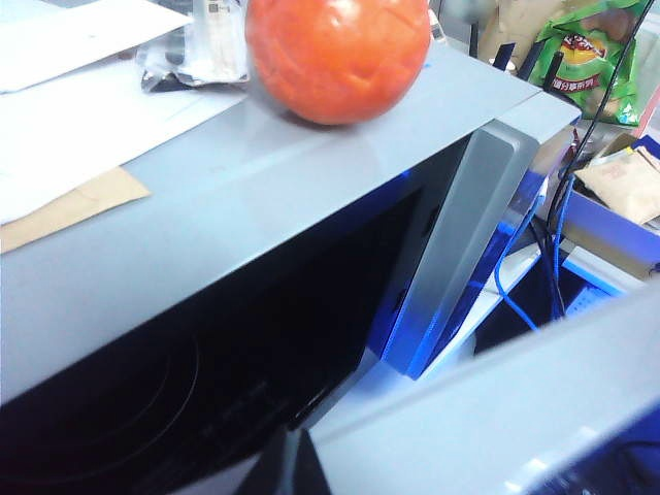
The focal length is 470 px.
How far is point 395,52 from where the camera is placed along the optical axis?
175 mm

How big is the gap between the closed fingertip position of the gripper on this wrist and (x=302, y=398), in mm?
264

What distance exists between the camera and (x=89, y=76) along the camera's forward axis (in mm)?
204

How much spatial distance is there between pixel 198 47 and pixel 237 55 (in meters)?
0.019

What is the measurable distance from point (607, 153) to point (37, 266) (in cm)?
83.7

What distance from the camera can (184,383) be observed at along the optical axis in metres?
0.336

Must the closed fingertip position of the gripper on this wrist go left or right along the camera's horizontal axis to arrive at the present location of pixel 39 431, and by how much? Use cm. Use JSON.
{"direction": "left", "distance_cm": 6.4}

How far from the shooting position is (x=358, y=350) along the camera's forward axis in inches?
14.57

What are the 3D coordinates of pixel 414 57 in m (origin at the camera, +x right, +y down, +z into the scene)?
(0.029, -0.074, 0.183)

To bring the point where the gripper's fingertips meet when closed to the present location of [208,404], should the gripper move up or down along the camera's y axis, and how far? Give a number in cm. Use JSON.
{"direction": "down", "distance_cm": 7.1}

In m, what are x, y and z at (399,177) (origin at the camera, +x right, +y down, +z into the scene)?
(0.027, -0.031, 0.208)

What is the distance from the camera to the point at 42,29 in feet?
0.719

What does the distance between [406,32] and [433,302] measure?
0.222 m

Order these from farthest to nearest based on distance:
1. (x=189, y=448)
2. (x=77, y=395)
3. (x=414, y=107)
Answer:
(x=189, y=448) → (x=414, y=107) → (x=77, y=395)

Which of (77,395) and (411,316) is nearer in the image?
(77,395)

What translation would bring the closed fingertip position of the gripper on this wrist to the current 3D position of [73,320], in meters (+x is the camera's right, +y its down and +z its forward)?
(-0.058, -0.020, 0.025)

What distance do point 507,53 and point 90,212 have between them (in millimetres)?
497

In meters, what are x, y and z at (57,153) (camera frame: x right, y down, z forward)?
(-0.097, -0.033, 0.163)

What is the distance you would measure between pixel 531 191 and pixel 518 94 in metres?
0.064

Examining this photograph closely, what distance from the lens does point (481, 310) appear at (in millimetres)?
542

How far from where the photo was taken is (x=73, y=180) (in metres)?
0.154

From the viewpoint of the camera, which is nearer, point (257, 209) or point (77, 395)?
point (77, 395)

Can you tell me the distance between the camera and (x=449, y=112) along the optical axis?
258 mm

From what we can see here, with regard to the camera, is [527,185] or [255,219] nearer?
[255,219]

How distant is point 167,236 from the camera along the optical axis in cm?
14.7

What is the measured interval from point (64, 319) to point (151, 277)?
0.94 inches

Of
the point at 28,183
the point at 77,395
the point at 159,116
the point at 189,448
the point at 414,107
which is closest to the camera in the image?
the point at 77,395
